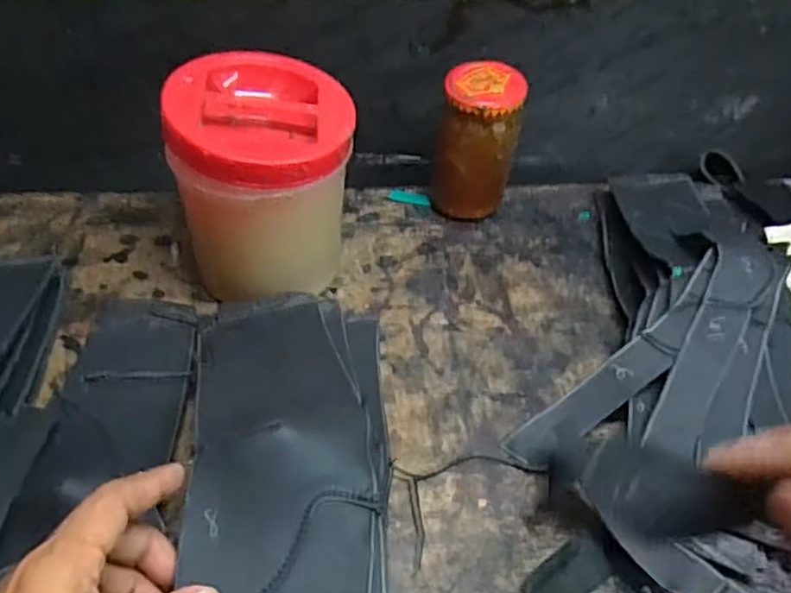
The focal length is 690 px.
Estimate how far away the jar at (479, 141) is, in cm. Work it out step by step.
Endpoints: (489, 60), (469, 220)
True span ≈ 12.9 cm
Span in pixels = √((489 - 469)² + (220 - 60)²) = 161 px
Distance from the camera = focal length · true span / span in pixels = 690 · 12.9 / 161 = 55.3 cm
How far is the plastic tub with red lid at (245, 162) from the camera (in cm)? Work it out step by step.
Endpoints: (258, 51), (258, 298)
True span ≈ 17.4 cm
Span in pixels = 298 - 51 = 247 px
Distance from the camera = focal length · true span / span in pixels = 690 · 17.4 / 247 = 48.6 cm
